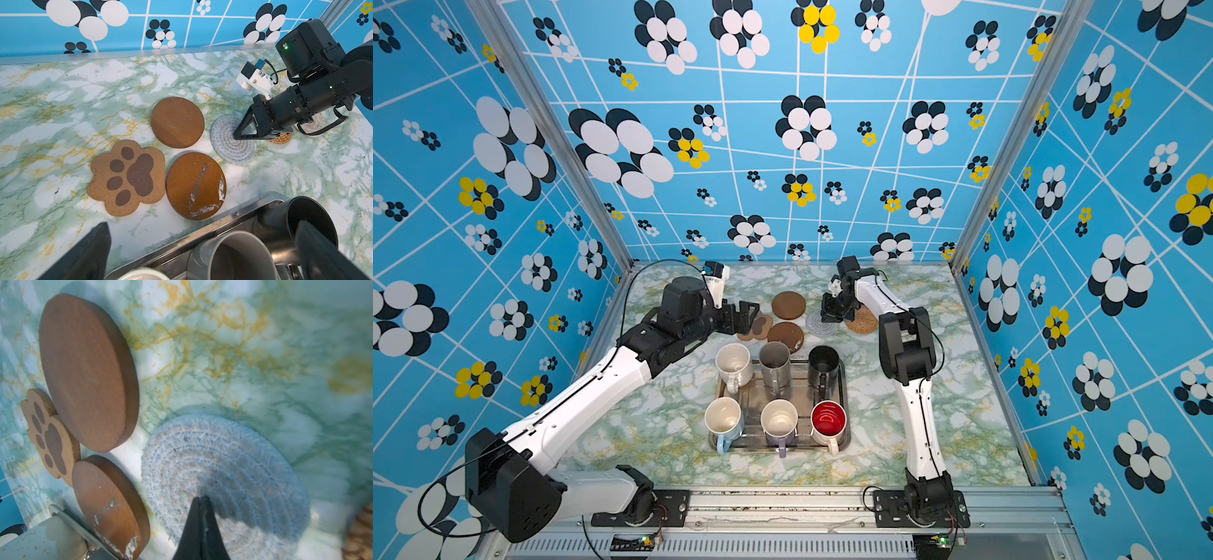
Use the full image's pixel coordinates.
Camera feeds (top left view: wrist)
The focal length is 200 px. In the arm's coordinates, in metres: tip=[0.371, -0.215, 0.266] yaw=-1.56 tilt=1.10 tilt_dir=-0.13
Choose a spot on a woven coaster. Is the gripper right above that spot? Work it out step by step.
Woven coaster: at (231, 147)
Where the gripper would land: (154, 257)
Error right in the picture ~ 0.136 m
Error up in the picture ~ 0.181 m
Picture right, in the arm's axes = (cos(yaw), sin(yaw)) = (cos(-1.56), sin(-1.56)) = (0.011, -1.000)
Picture up, in the arm's axes = (-sin(yaw), cos(yaw)) = (1.000, 0.011)
Move = error right * picture right + error up * picture up = 0.136 * (0.011, -1.000) + 0.181 * (1.000, 0.011) = (0.182, -0.134) m
Target = tip + move = (0.371, -0.215) + (0.182, -0.134) = (0.553, -0.349) m
Distance to move = sqrt(0.182**2 + (-0.134)**2) = 0.226 m
Lined up (within 0.02 m)? 0.226 >= 0.02, so no
